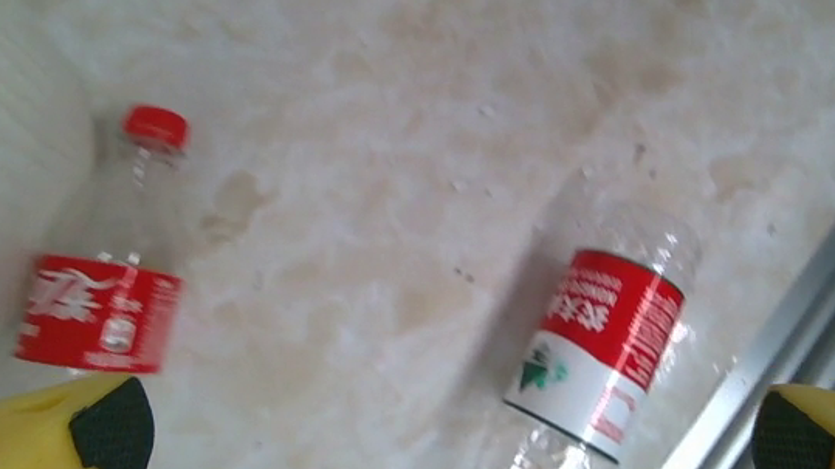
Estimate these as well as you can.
Ignoring sideways offset, the red label at x=96, y=314 is ahead of the fingertips along the gripper's axis by 13.7 centimeters.
To line up with the red label at x=96, y=314, the gripper must shift left.
